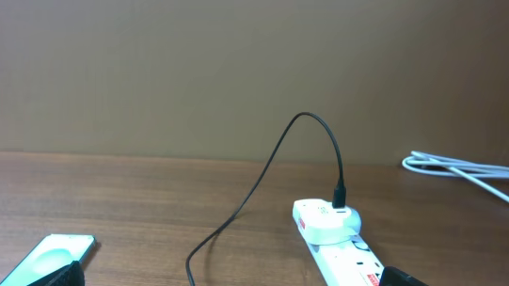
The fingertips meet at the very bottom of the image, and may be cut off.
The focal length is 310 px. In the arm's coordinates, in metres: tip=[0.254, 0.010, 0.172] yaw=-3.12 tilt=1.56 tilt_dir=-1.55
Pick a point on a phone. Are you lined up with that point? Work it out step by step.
Phone: at (61, 248)
Spot straight below the gripper: below the image
Error right in the image ≈ -0.204 m
Error up in the image ≈ 0.220 m
Image right, in the arm's axes = (cos(yaw), sin(yaw)) = (cos(-3.12), sin(-3.12)) = (-1.000, -0.022)
Image up, in the arm's axes = (-sin(yaw), cos(yaw)) = (0.022, -1.000)
Move = error right × image right + error up × image up = -0.204 × (-1.000, -0.022) + 0.220 × (0.022, -1.000) = (0.209, -0.216) m
Goal = tip + move = (0.254, 0.010) + (0.209, -0.216) = (0.463, -0.206) m
Length of the move = √(0.209² + (-0.216)²) = 0.301 m
Lined up (within 0.02 m)? 0.301 ≥ 0.02, so no
